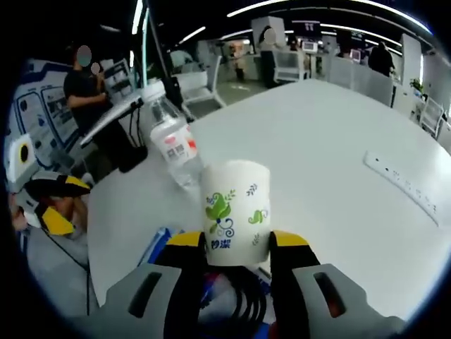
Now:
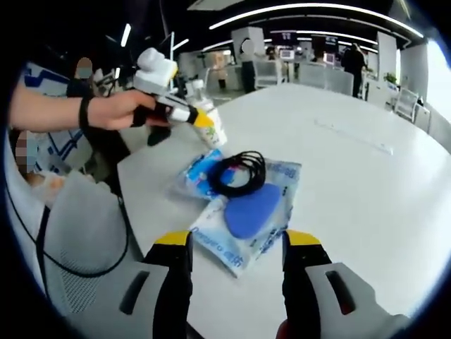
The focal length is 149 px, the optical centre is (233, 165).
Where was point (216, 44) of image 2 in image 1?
[235, 32]
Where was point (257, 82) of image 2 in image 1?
[277, 74]
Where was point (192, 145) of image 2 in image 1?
[164, 189]
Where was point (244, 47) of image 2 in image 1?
[266, 35]
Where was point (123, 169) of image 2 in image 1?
[92, 202]
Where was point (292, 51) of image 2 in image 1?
[315, 44]
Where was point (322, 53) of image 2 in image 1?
[348, 48]
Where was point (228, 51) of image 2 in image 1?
[247, 41]
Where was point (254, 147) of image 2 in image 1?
hidden
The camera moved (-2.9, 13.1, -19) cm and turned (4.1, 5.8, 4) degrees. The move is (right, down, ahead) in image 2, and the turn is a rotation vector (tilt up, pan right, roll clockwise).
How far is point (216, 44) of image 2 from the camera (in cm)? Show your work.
Same point in image 1: (235, 32)
Lens distortion: too large to triangulate
Depth by eye ≈ 361.6 cm
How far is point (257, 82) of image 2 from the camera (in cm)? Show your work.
Same point in image 1: (277, 74)
Lens distortion: too large to triangulate
Depth by eye ≈ 242.6 cm
